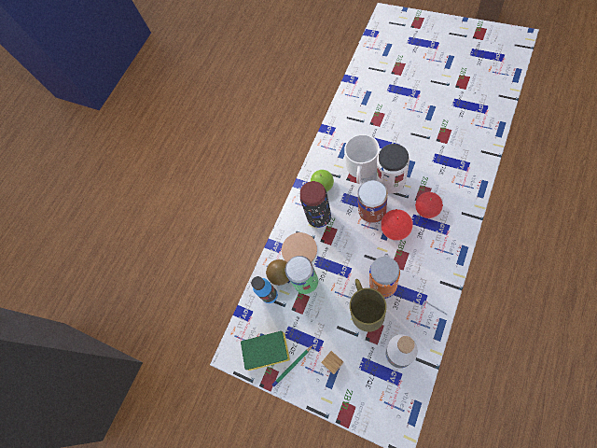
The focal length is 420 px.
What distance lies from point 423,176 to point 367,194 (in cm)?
21.5

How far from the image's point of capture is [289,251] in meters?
1.117

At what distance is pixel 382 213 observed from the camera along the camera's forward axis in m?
1.077

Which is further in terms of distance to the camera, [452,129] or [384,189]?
[452,129]

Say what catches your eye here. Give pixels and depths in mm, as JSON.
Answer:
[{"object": "jar", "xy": [384, 275], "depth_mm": 909}, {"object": "sponge", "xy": [265, 350], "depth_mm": 997}, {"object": "can", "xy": [301, 274], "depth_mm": 964}]

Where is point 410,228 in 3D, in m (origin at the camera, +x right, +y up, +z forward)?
(0.280, -0.010, 1.039)

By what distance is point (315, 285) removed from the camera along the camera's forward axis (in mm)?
1047

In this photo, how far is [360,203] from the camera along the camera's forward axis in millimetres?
1037

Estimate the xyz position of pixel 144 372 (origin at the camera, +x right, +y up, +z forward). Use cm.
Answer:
(-73.5, -70.9, 198.8)

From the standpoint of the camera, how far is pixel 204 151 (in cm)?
242.7

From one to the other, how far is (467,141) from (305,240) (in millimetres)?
531

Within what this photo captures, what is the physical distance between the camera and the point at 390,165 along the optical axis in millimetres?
1022

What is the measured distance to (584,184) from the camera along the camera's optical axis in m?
2.006

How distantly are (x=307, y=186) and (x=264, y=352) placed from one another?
1.350 feet

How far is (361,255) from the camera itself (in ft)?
3.565

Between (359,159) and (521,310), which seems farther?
(521,310)

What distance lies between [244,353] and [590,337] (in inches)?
61.29
